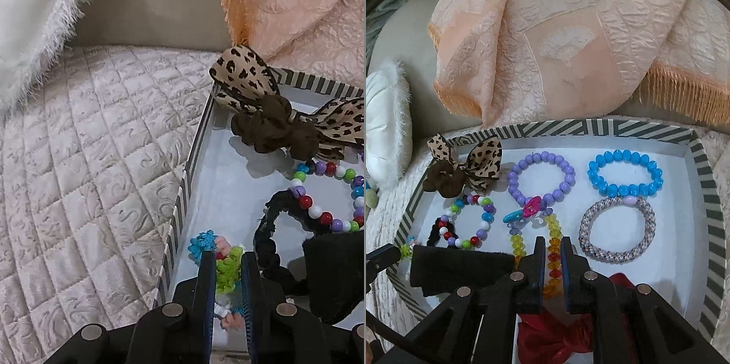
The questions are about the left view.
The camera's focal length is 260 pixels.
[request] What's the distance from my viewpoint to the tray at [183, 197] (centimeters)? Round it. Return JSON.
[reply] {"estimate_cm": 16}
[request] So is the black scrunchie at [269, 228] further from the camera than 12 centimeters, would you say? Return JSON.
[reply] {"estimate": true}
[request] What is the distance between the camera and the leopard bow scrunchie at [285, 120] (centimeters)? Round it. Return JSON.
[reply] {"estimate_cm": 18}
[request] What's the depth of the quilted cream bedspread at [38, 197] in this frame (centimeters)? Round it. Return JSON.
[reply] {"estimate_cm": 21}
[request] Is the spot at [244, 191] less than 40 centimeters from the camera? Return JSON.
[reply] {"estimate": true}
